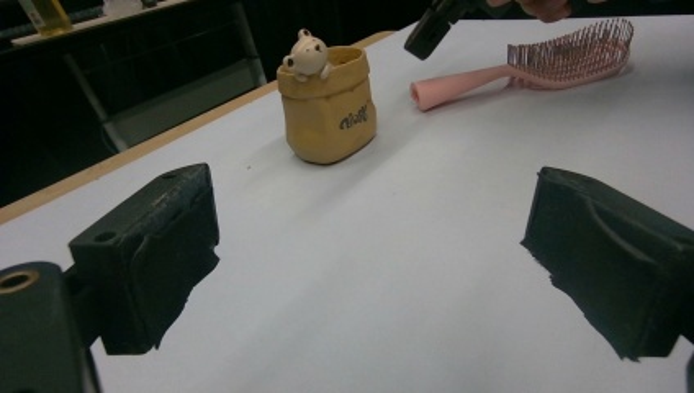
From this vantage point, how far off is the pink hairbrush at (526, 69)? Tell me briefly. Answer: It's about 36.0 cm away.
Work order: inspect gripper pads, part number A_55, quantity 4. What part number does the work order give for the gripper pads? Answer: A_55
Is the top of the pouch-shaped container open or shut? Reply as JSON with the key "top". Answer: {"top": "open"}
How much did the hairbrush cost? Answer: The photo can't show what the hairbrush cost.
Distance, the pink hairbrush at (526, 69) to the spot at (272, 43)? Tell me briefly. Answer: Approximately 194.2 cm.
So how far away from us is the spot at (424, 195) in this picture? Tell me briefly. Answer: Estimated at 25.4 cm.
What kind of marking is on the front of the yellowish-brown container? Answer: Dark lettering
